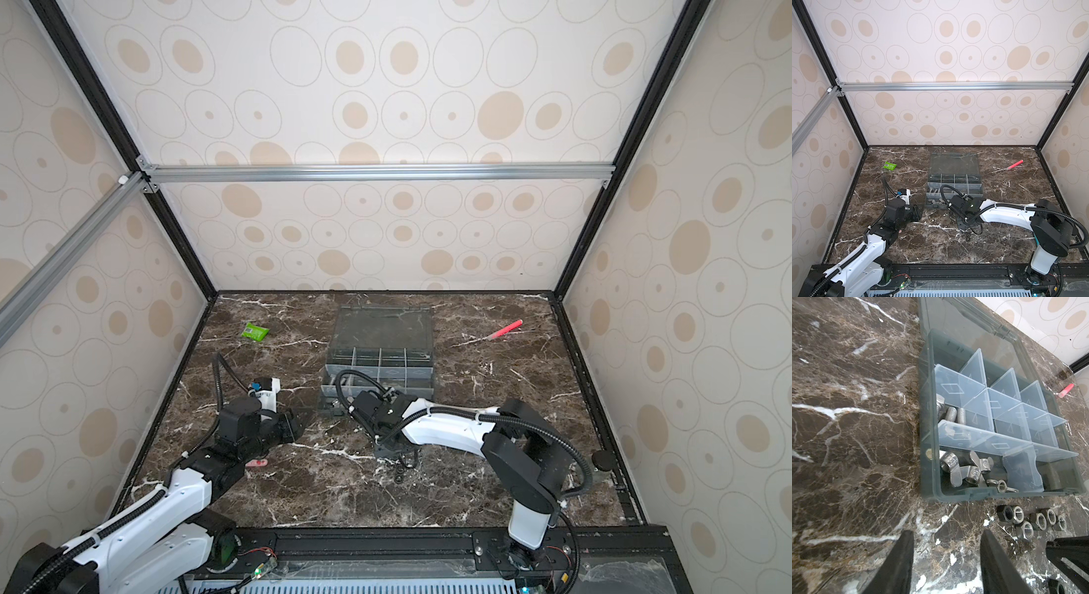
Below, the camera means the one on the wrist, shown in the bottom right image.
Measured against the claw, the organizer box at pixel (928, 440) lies left.
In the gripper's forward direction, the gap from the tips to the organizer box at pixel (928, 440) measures 9.7 centimetres.
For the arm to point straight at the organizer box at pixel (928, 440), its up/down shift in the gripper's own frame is 1.3 centimetres up.
